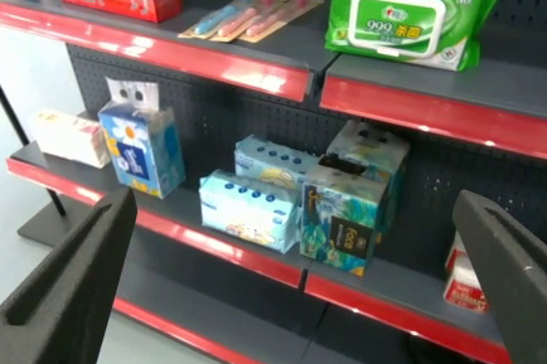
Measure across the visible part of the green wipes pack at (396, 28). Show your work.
True span ≈ 18.9 cm
Endpoints: (328, 28), (479, 28)
Span in the image = 479 − 328 = 151 px
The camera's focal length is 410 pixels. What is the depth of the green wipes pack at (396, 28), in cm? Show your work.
Depth = focal length × true span ÷ span in the image = 410 × 18.9 ÷ 151 = 51.3 cm
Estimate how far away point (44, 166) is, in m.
1.014
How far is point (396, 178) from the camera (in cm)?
75.4
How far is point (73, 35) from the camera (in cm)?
65.9
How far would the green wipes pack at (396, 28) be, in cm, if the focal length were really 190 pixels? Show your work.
Depth = focal length × true span ÷ span in the image = 190 × 18.9 ÷ 151 = 23.8 cm
